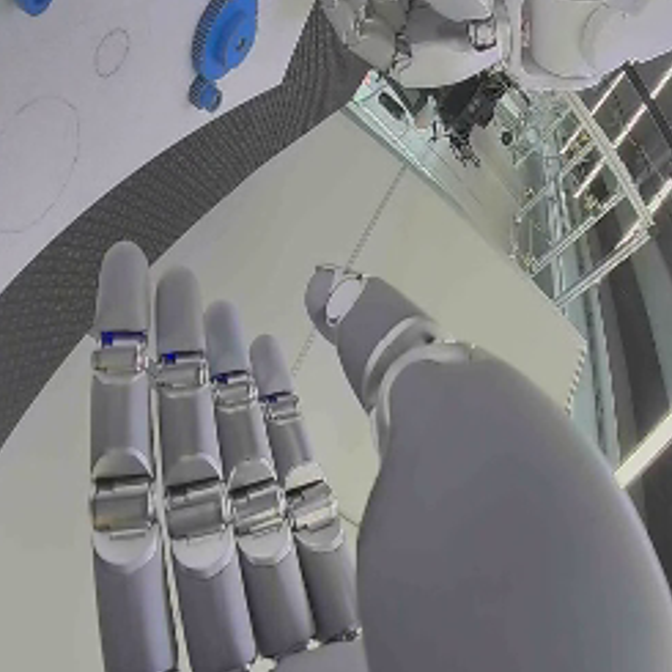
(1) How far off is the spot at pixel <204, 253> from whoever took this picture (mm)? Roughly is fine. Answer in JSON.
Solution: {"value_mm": 941}
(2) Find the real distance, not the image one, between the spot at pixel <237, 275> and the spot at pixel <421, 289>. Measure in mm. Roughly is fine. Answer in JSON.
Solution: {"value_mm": 509}
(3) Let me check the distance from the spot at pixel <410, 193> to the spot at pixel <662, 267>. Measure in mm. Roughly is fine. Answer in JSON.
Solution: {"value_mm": 1982}
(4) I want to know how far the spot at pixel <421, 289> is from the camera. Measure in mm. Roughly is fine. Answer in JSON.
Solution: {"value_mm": 1053}
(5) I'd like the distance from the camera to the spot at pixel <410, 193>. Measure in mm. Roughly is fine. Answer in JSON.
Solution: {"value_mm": 1080}
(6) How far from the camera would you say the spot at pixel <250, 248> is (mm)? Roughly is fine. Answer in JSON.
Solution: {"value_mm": 971}
